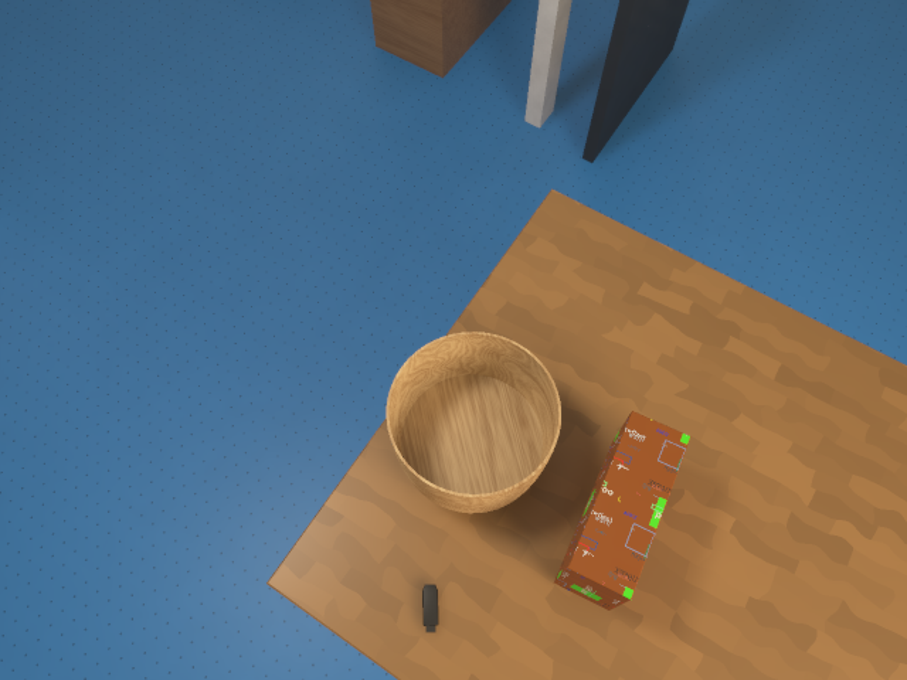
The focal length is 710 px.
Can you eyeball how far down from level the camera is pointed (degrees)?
64 degrees
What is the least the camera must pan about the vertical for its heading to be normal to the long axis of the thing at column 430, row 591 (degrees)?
88 degrees
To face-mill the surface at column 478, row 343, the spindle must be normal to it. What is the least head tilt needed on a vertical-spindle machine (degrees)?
89 degrees
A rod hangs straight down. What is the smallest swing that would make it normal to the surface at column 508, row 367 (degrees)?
86 degrees
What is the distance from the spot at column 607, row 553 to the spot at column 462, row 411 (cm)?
25 cm
